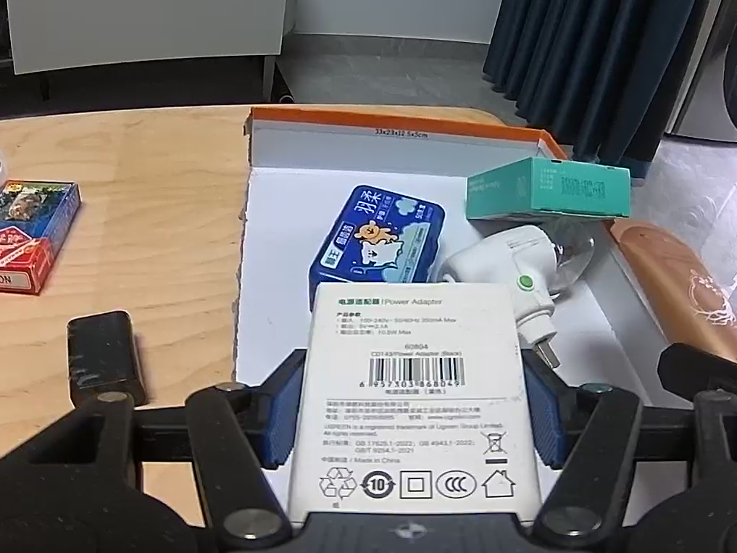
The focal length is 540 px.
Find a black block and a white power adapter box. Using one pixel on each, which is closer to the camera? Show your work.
Black block: pixel (104, 356), depth ≈ 21.4 cm
White power adapter box: pixel (417, 388), depth ≈ 13.1 cm
Compare the depths: 13.1 < 21.4
Closer to the camera: white power adapter box
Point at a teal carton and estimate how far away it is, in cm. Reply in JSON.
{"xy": [548, 190], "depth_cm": 29.3}
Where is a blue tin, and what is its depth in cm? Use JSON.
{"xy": [377, 243], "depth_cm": 29.3}
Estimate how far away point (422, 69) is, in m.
1.690
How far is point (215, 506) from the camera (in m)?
0.064
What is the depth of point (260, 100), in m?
1.291
